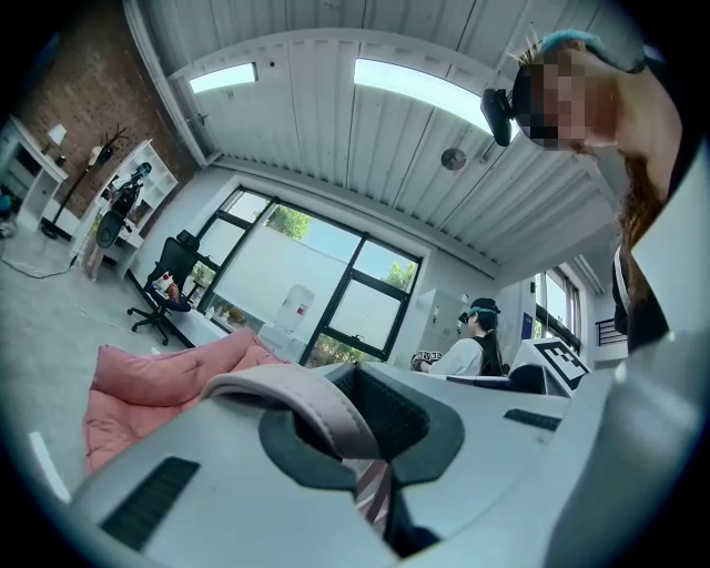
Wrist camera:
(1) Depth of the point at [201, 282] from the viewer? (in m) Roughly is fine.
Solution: 2.25 meters
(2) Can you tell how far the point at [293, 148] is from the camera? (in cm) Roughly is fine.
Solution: 207 centimeters
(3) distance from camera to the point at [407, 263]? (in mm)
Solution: 2733 millimeters
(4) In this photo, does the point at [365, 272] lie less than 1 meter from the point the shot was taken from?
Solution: nope
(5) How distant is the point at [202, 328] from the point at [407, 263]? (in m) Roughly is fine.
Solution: 3.22 meters
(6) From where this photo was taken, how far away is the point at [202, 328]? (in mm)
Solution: 1742 millimeters
